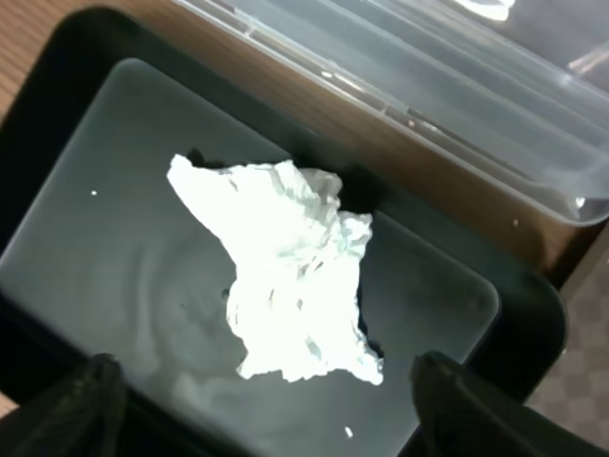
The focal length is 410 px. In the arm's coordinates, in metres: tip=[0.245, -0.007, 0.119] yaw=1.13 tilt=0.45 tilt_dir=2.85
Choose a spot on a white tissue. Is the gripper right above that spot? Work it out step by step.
White tissue: pixel (265, 205)
Spot straight below the gripper: (279, 289)
Offset right in the picture ≈ -0.007 m
Offset up in the picture ≈ 0.044 m
Picture right, in the arm's axes = (cos(yaw), sin(yaw)) = (cos(1.13), sin(1.13)) = (0.427, 0.904)
Picture up, in the arm's axes = (-sin(yaw), cos(yaw)) = (-0.904, 0.427)
Move = offset right * picture right + offset up * picture up = -0.007 * (0.427, 0.904) + 0.044 * (-0.904, 0.427) = (-0.043, 0.012) m
New position = tip + move = (0.245, -0.007) + (-0.043, 0.012) = (0.202, 0.005) m
Length of the move = sqrt((-0.043)^2 + 0.012^2) = 0.045 m
Lined up (within 0.02 m)? 0.045 >= 0.02, so no
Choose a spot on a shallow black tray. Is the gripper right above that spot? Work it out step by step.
Shallow black tray: pixel (97, 38)
Spot straight below the gripper: (279, 289)
Offset right in the picture ≈ -0.095 m
Offset up in the picture ≈ 0.130 m
Picture right, in the arm's axes = (cos(yaw), sin(yaw)) = (cos(1.13), sin(1.13)) = (0.427, 0.904)
Picture up, in the arm's axes = (-sin(yaw), cos(yaw)) = (-0.904, 0.427)
Move = offset right * picture right + offset up * picture up = -0.095 * (0.427, 0.904) + 0.130 * (-0.904, 0.427) = (-0.158, -0.030) m
New position = tip + move = (0.245, -0.007) + (-0.158, -0.030) = (0.087, -0.037) m
Length of the move = sqrt((-0.158)^2 + (-0.030)^2) = 0.161 m
Lined up (within 0.02 m)? 0.161 >= 0.02, so no
